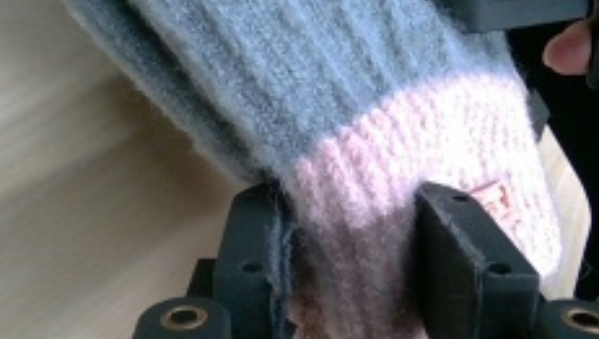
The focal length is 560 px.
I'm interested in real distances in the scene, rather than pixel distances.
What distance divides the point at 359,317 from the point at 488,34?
0.263 feet

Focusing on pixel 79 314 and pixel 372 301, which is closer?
pixel 372 301

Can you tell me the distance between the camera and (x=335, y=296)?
0.096 metres

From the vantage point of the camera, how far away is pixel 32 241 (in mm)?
127

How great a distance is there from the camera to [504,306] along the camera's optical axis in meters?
0.071

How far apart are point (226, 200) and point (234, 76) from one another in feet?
0.290

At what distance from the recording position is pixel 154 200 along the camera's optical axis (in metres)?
0.152

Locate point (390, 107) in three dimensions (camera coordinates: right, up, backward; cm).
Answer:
(1.6, 1.1, -9.7)

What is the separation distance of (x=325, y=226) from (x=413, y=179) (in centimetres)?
1.8

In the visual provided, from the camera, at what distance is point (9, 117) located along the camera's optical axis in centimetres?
13.3

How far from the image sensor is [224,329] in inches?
2.56

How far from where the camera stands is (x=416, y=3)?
0.113m

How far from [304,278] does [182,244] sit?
6.4 cm

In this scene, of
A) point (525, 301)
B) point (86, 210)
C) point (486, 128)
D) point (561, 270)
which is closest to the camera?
point (525, 301)

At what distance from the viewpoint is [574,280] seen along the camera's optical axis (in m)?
0.322

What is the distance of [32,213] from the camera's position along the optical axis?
12.9 cm

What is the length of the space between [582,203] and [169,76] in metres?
0.353

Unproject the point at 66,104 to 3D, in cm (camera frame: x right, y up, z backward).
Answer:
(-6.0, 1.7, -14.4)

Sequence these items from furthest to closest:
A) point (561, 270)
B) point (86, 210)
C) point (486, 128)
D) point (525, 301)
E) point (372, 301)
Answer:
point (561, 270), point (86, 210), point (486, 128), point (372, 301), point (525, 301)

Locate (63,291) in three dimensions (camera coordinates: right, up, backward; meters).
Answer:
(-0.054, -0.028, -0.127)

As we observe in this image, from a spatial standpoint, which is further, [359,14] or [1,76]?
[1,76]

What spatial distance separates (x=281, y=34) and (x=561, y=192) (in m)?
0.317

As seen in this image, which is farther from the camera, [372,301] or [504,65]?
[504,65]
